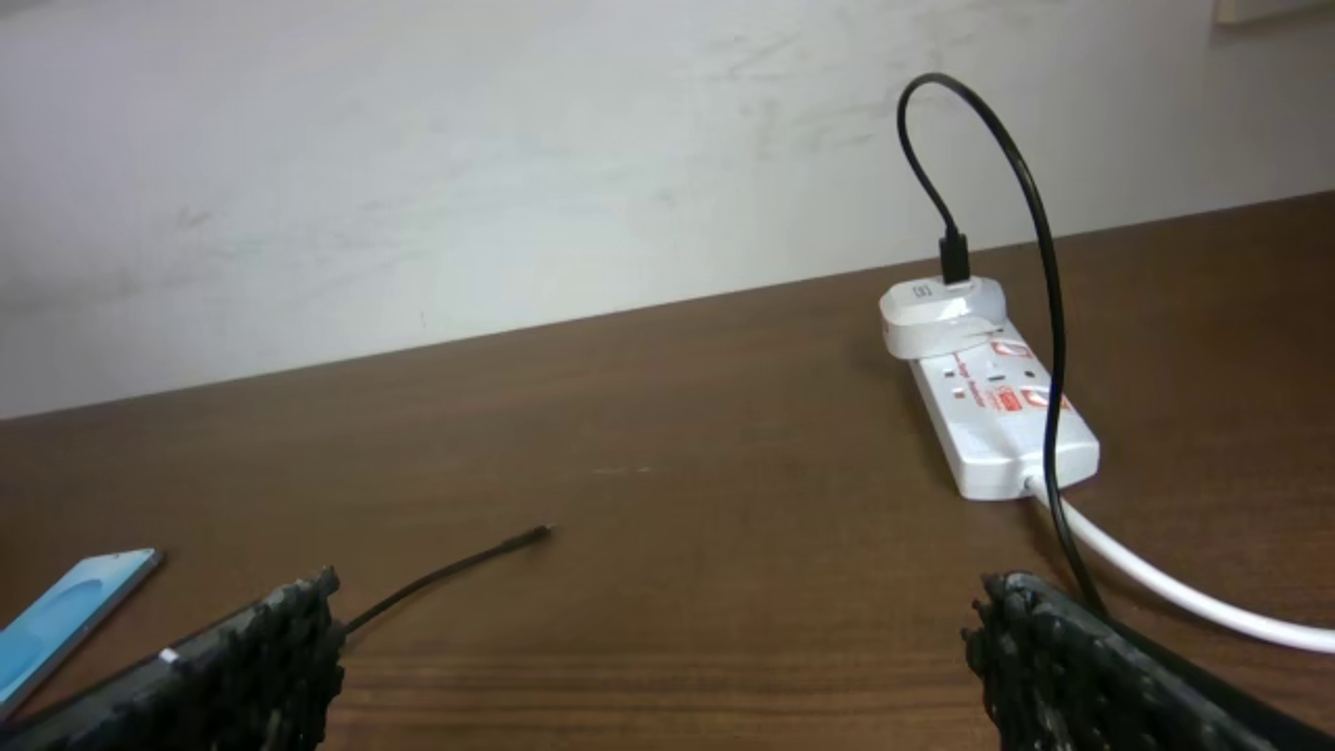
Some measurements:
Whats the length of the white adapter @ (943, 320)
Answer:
Around 7.0 centimetres, longest side.
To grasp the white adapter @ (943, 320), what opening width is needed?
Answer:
That'd be about 4.5 centimetres.
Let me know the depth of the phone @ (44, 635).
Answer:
It's about 40.8 centimetres away.
